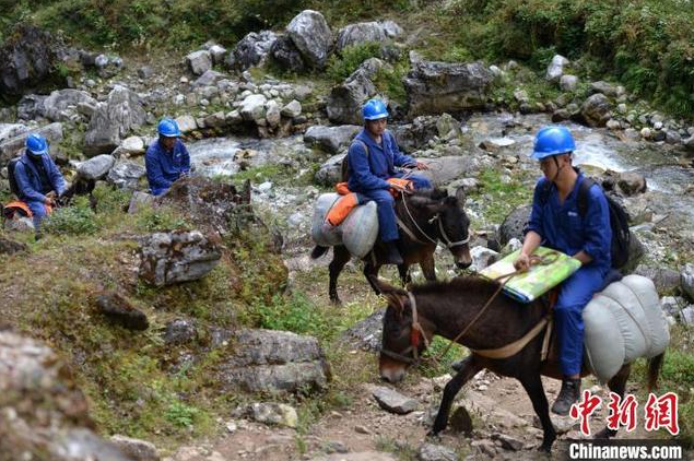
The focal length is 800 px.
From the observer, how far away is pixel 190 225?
7.56 m

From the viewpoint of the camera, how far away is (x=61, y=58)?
68.4ft

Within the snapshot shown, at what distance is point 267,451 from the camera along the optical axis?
5.61 m

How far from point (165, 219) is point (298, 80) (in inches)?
501

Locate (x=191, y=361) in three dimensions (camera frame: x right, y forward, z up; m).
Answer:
(-1.24, 6.43, -1.04)

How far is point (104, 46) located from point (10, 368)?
20.5m

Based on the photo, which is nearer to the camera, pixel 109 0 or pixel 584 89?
pixel 584 89

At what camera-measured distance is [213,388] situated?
6.33m

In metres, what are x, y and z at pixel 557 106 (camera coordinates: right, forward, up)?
(4.65, 17.72, 2.73)

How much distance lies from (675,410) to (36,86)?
1846cm

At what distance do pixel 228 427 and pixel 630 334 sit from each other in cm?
303

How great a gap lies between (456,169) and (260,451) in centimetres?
987

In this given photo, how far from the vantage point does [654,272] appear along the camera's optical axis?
1089 centimetres

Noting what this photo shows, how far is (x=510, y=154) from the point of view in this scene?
1588cm

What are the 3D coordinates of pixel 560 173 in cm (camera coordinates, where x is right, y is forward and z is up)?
(155, 586, 42)

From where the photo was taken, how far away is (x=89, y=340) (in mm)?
5931

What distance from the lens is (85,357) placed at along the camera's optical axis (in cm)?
584

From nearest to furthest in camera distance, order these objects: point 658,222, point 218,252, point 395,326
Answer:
point 395,326
point 218,252
point 658,222

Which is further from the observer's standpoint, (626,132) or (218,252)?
(626,132)

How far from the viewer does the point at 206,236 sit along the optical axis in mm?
7130

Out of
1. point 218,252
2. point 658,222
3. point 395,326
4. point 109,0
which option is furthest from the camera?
point 109,0

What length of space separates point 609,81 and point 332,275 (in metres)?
10.8

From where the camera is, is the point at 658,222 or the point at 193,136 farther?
the point at 193,136
